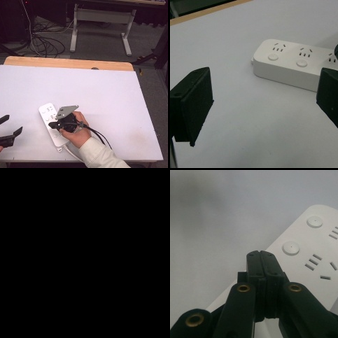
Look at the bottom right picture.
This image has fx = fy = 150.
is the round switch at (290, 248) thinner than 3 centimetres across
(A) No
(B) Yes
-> (B)
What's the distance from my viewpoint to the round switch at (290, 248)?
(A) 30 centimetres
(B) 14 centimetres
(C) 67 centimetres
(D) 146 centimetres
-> (B)
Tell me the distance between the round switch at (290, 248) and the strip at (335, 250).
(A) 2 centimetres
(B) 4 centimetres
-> (B)
